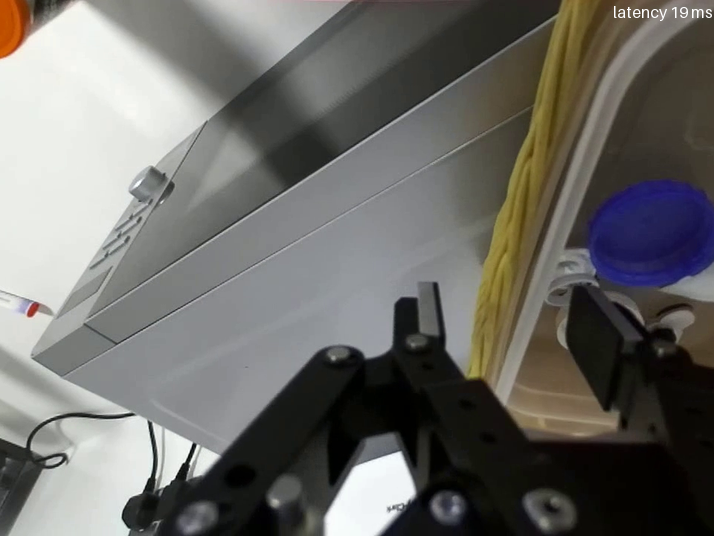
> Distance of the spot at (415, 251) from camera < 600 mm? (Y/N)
Y
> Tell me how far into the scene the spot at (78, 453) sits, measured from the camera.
1048 mm
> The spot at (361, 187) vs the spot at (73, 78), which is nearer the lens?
the spot at (361, 187)
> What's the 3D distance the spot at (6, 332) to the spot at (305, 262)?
735 mm
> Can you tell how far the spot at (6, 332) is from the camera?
794 mm
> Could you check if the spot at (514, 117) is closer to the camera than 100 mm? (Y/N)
N
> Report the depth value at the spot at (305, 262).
258 mm
